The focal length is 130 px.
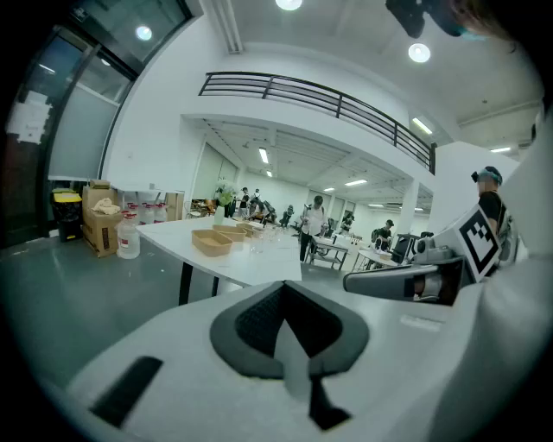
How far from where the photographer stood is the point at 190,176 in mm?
3083

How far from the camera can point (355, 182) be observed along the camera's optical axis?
3.780 meters

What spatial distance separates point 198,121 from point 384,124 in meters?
4.489

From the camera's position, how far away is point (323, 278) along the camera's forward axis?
2.025 meters

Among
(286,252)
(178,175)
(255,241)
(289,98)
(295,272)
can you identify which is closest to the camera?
(295,272)

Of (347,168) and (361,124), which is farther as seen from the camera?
(347,168)

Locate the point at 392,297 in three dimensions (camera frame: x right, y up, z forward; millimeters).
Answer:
(113, -81, 95)

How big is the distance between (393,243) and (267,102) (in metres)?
3.964

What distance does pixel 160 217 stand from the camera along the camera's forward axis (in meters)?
1.784

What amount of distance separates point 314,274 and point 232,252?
1.972 m

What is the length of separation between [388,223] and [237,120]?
426.2 centimetres

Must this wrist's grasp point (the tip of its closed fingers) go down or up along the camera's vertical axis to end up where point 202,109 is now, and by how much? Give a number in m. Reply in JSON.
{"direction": "up", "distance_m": 2.264}

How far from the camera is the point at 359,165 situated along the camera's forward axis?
322.7 centimetres

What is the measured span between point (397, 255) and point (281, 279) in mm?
2627

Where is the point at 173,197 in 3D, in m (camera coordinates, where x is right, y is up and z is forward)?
(-2.194, 0.421, 2.219)

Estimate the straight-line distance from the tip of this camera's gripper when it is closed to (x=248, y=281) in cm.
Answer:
28.1

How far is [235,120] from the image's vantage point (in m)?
2.197

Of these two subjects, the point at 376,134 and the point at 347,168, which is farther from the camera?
the point at 347,168

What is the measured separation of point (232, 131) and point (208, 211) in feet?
8.760

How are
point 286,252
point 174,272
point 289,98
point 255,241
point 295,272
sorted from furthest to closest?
point 289,98
point 174,272
point 286,252
point 255,241
point 295,272

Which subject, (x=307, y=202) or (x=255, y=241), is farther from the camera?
(x=307, y=202)

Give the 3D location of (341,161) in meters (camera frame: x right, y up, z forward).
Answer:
(1.658, 1.526, 3.216)

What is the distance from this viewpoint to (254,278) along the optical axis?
0.366 m

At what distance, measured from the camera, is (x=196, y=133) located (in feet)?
8.845

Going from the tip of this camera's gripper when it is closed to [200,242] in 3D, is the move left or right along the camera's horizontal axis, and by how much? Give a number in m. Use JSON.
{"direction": "left", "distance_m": 0.292}

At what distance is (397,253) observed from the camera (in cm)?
192.0

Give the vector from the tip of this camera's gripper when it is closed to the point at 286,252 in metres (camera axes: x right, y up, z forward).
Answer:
(0.022, -0.129, 0.560)
